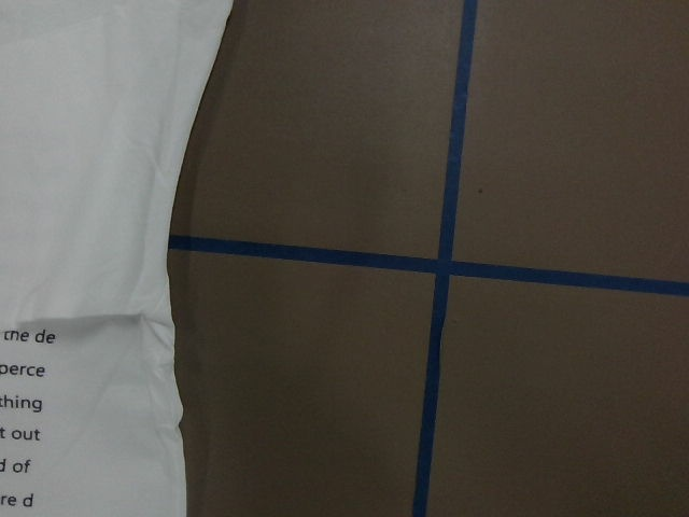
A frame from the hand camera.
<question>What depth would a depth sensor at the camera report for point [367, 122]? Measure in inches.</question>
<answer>About 13.9in</answer>
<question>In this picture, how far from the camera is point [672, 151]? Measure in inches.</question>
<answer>About 14.3in</answer>
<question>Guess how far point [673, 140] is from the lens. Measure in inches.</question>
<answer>About 14.3in</answer>
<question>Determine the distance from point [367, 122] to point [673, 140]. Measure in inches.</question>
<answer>About 8.8in</answer>
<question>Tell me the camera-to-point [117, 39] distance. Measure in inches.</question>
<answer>About 13.7in</answer>
